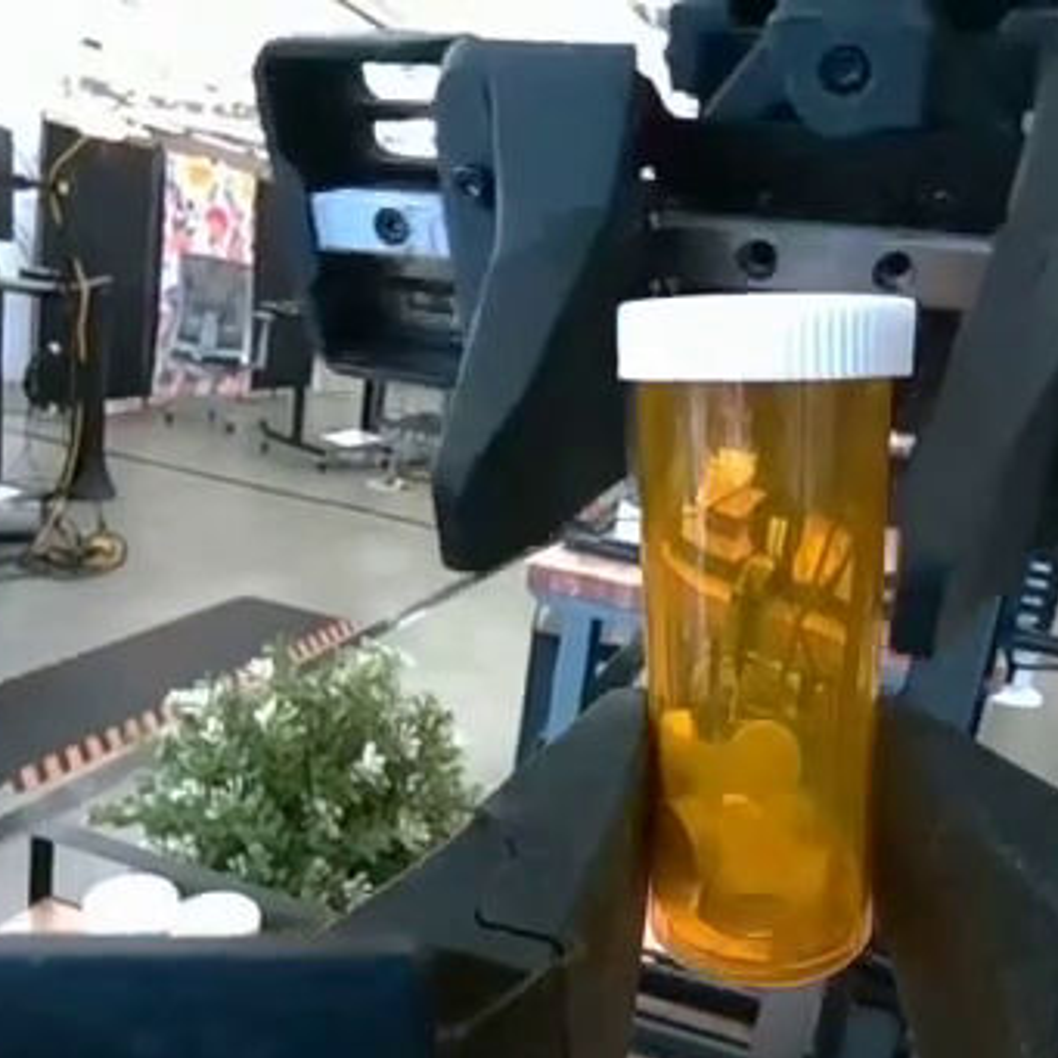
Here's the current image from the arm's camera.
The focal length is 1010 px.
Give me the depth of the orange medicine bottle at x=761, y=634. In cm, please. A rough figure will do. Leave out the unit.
9

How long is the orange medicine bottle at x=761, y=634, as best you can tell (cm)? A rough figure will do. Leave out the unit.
6

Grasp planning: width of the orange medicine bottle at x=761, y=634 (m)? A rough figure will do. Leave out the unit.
0.02

